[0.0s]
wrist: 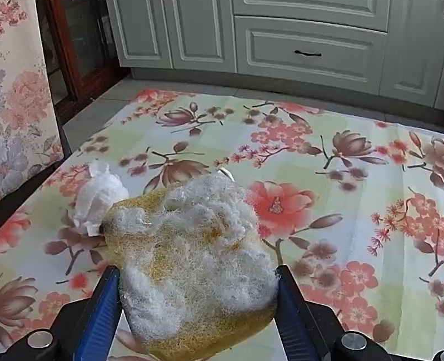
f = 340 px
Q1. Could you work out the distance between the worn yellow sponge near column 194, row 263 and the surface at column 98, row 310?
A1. 3.7 cm.

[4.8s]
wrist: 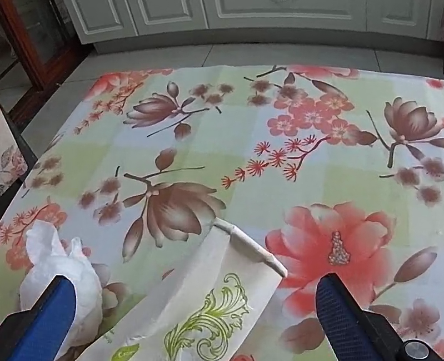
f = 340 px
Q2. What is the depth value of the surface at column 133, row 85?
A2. 33.2 cm.

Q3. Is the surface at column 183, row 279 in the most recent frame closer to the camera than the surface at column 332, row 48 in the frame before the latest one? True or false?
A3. True.

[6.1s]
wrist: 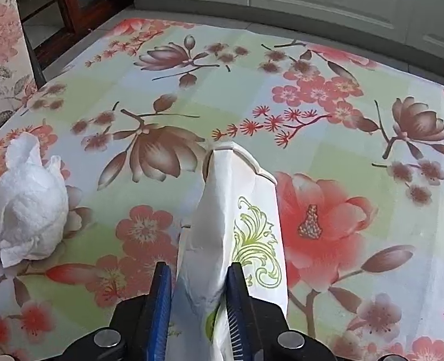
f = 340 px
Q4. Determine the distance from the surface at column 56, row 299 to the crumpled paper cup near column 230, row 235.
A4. 10.8 cm.

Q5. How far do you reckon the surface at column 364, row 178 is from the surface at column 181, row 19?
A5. 167.1 cm.

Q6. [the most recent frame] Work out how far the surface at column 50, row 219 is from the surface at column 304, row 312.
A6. 13.2 cm.

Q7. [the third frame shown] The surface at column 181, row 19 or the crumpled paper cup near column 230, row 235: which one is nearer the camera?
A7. The crumpled paper cup near column 230, row 235.

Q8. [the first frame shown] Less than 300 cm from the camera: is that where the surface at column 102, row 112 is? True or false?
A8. True.

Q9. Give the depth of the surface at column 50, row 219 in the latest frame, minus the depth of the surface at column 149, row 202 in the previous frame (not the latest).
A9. -7.5 cm.

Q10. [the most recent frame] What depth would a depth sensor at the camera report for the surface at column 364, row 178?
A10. 19.9 cm.

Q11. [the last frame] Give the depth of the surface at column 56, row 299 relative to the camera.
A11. 15.9 cm.

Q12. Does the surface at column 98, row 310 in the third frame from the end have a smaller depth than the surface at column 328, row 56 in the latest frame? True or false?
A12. True.

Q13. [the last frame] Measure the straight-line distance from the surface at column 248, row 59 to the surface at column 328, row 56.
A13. 7.3 cm.

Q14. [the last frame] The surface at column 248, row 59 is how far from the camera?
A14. 28.1 cm.

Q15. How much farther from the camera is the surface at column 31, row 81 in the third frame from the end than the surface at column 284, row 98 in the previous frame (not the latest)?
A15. 32.9 cm.

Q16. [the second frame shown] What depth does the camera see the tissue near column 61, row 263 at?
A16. 15.2 cm.

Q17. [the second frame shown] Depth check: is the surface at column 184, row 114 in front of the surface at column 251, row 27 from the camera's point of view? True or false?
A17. True.

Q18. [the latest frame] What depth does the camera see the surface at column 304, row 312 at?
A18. 15.1 cm.

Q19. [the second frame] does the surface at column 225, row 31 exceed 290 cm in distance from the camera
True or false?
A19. False.

